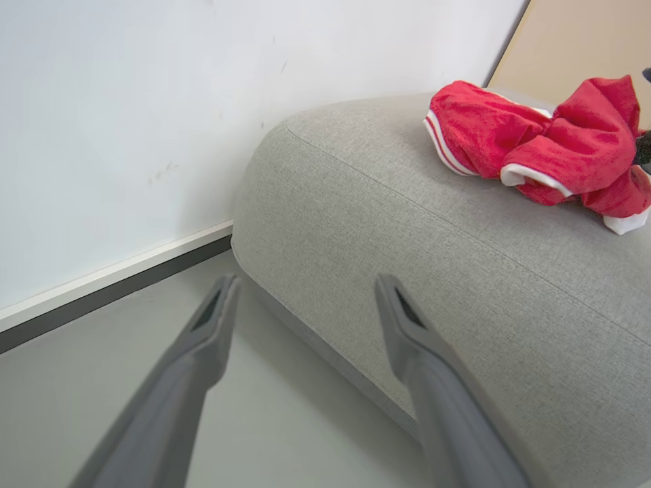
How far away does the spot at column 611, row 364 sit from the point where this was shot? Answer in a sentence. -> The spot at column 611, row 364 sits about 27.1 centimetres away.
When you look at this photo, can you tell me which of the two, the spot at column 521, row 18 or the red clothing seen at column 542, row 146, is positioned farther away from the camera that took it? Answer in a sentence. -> That's the spot at column 521, row 18.
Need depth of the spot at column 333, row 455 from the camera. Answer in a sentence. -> Its depth is about 42.4 centimetres.
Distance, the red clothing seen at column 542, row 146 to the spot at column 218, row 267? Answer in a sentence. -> I'd say 53.8 centimetres.
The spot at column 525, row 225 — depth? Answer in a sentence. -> The depth is 32.3 centimetres.
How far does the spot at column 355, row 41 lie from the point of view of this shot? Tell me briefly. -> About 64.4 centimetres.
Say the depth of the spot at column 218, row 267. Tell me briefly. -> Maybe 63.7 centimetres.
